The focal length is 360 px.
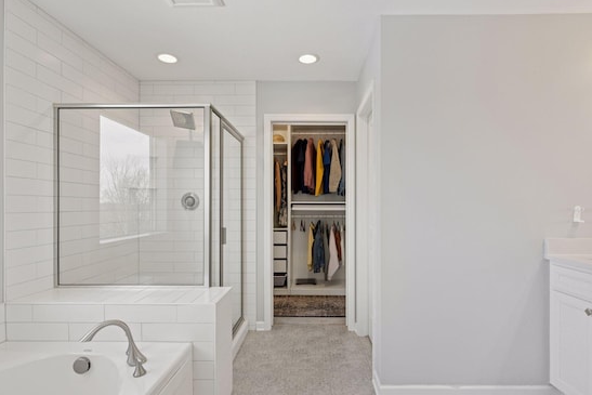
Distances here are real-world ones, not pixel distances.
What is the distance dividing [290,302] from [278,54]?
278 centimetres

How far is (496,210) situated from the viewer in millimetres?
2210

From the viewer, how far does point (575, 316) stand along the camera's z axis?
1954 mm

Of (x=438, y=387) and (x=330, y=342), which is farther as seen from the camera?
(x=330, y=342)

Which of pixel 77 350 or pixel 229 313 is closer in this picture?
pixel 77 350

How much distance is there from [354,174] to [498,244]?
1479 millimetres

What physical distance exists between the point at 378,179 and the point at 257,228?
1557 mm

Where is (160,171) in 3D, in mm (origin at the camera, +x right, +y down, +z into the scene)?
(-901, -171, 2469)

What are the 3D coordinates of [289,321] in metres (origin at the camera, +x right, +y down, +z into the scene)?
(-0.06, 1.28, 3.69)

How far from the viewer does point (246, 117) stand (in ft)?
11.6

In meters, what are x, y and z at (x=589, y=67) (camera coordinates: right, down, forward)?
(1.80, -0.80, 2.21)

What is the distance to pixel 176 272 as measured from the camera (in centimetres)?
239

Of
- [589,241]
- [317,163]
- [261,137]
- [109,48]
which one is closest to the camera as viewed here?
[589,241]

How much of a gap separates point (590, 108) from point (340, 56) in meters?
1.73

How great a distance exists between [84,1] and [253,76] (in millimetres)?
1469

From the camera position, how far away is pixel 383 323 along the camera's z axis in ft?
7.29

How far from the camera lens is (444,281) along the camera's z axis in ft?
7.25

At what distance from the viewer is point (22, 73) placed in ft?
6.99

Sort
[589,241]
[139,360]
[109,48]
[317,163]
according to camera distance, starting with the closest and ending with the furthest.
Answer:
1. [139,360]
2. [589,241]
3. [109,48]
4. [317,163]

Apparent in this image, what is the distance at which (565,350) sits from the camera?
6.59 feet

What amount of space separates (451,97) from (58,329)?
2.61 metres

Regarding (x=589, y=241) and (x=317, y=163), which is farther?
(x=317, y=163)

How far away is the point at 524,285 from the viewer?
219cm
